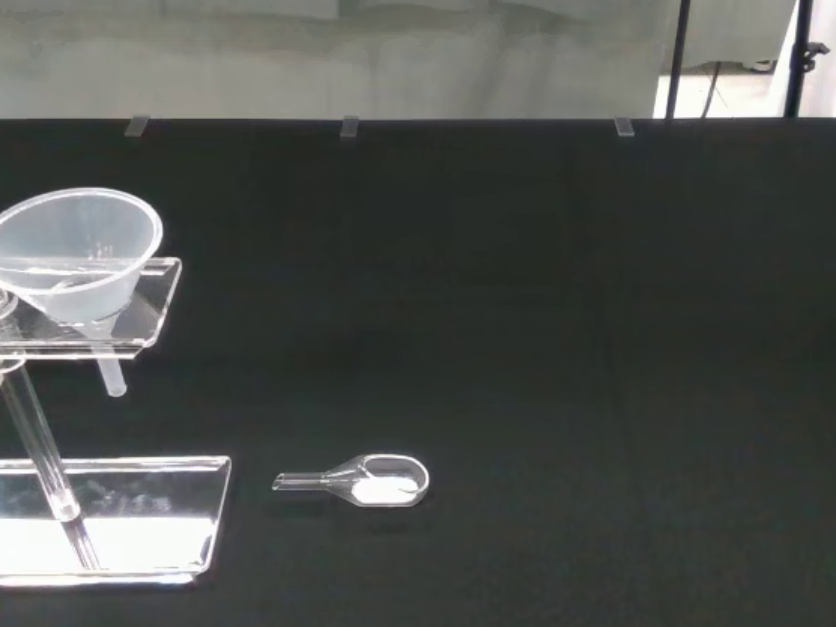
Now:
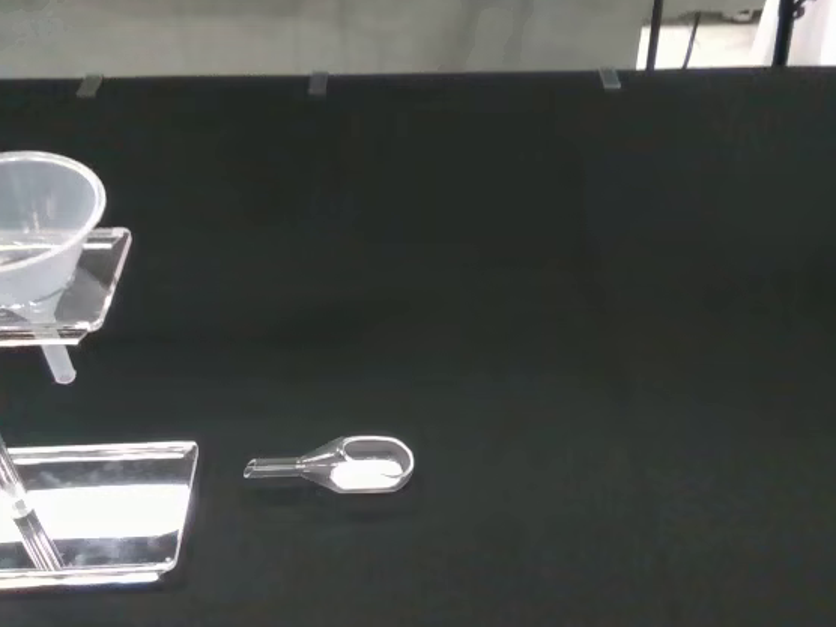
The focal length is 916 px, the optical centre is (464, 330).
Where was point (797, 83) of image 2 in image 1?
[804, 134]
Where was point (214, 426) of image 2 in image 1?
[245, 441]
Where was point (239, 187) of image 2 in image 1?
[274, 223]
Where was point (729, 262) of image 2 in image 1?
[732, 301]
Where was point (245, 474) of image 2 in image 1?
[274, 486]
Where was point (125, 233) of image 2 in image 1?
[176, 262]
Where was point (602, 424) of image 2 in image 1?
[606, 449]
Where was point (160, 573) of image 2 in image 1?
[193, 575]
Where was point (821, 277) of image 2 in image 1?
[819, 317]
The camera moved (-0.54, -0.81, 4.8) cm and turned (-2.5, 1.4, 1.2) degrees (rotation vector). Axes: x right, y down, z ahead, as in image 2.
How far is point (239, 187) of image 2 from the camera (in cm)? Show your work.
Match in image 1: (274, 223)
Lens distortion: small
With the camera's turn undone = (274, 223) rotated by (2.5, -1.4, -1.2) degrees = (247, 186)
Parallax in x = 247 − 239 = 8 px, too small to triangulate
Estimated depth ≈ 83.2 cm
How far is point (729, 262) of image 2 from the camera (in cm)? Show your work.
Match in image 1: (732, 301)
Lens distortion: small
With the camera's turn undone = (732, 301) rotated by (2.5, -1.4, -1.2) degrees = (707, 256)
Parallax in x = 707 − 729 = -22 px
Pixels from centre = 707 − 464 = 243 px
Depth = (focal length × move right − pixels from centre × move ahead) ÷ parallax = (916 × (-0.54) − 243 × 4.8) ÷ (-22) = (-494.64 − 1166.4) ÷ (-22) = -1661.04 ÷ (-22) = 75.5 cm
